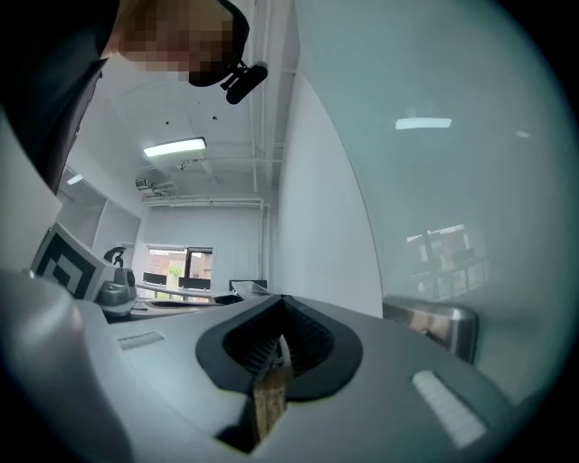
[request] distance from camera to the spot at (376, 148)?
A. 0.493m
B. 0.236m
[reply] B. 0.236m
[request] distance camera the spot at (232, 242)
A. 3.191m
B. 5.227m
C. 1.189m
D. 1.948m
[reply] A. 3.191m
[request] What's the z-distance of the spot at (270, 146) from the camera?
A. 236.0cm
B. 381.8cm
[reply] A. 236.0cm
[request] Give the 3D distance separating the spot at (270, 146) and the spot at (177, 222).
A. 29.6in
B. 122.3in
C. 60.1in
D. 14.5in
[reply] B. 122.3in
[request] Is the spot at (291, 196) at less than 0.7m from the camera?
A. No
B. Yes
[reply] A. No
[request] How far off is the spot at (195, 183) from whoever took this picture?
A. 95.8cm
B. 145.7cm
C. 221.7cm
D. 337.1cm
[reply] D. 337.1cm
